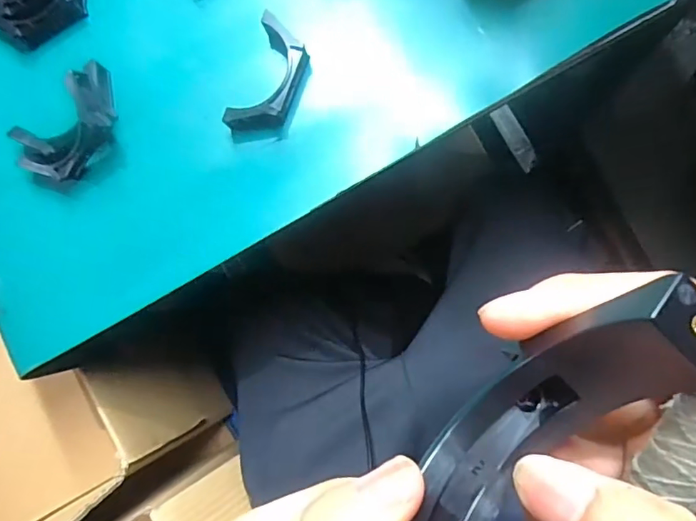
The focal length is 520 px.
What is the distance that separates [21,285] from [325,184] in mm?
269

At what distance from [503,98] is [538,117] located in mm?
581

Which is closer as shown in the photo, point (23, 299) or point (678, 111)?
point (23, 299)

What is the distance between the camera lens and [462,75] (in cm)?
39.9

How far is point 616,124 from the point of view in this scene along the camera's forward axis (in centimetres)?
85.9

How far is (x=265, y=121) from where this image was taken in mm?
416

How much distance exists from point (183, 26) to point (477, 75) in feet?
0.81

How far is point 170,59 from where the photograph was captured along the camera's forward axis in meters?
0.43

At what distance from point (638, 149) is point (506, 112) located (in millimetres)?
227

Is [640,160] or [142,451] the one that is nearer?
[142,451]

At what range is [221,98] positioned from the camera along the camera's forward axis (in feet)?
1.38

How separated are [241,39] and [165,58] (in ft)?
0.22

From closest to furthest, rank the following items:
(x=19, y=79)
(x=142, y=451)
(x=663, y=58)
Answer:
(x=19, y=79) → (x=142, y=451) → (x=663, y=58)

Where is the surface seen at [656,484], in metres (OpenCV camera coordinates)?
(0.074, 0.054, 0.121)

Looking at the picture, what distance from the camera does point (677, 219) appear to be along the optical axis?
33.85 inches

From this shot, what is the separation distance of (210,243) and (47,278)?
0.14m

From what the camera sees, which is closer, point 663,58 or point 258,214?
point 258,214

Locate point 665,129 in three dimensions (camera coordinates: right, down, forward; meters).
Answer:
(0.532, -0.220, 0.860)

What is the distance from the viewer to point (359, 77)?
0.41m

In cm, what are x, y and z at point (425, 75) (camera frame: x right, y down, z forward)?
(6.0, -14.4, 40.3)

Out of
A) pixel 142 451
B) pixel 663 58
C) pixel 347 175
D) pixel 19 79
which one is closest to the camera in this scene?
pixel 347 175

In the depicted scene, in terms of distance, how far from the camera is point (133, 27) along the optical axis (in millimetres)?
445

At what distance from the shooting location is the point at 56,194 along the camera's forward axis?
0.43 meters
